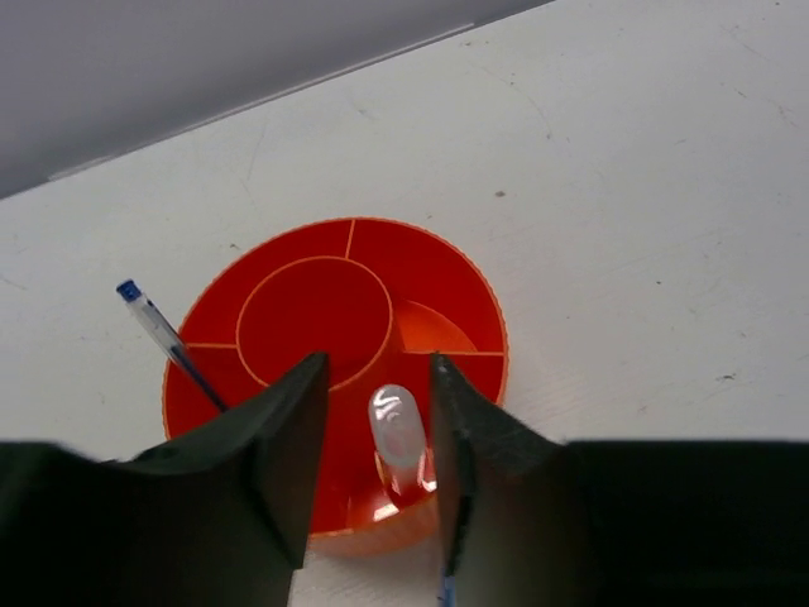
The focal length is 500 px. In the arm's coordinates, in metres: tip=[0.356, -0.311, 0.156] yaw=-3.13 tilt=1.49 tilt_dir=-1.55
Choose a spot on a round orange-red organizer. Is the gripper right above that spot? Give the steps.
Round orange-red organizer: at (377, 294)
Where the gripper would land: (416, 490)
Gap right in the image: about -0.006 m
Gap up in the image: about 0.051 m
Image right, in the arm's axes = (cos(yaw), sin(yaw)) = (cos(-3.13), sin(-3.13)) = (-1.000, -0.012)
Image up, in the arm's axes = (-sin(yaw), cos(yaw)) = (0.012, -1.000)
Move = gap right * image right + gap up * image up = -0.006 * (-1.000, -0.012) + 0.051 * (0.012, -1.000) = (0.007, -0.051) m
New position = tip + move = (0.356, -0.311) + (0.007, -0.051) = (0.363, -0.362) m
Distance to move = sqrt(0.007^2 + (-0.051)^2) = 0.051 m
Lined up (within 0.02 m)? 0.051 >= 0.02, so no
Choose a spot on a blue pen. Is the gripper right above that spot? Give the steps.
Blue pen: at (139, 304)
Where the gripper would land: (416, 490)
Gap right in the image: about -0.107 m
Gap up in the image: about 0.048 m
Image right, in the arm's axes = (cos(yaw), sin(yaw)) = (cos(-3.13), sin(-3.13)) = (-1.000, -0.012)
Image up, in the arm's axes = (-sin(yaw), cos(yaw)) = (0.012, -1.000)
Move = gap right * image right + gap up * image up = -0.107 * (-1.000, -0.012) + 0.048 * (0.012, -1.000) = (0.108, -0.047) m
New position = tip + move = (0.356, -0.311) + (0.108, -0.047) = (0.464, -0.358) m
Distance to move = sqrt(0.108^2 + (-0.047)^2) = 0.118 m
Lined up (within 0.02 m)? 0.118 >= 0.02, so no
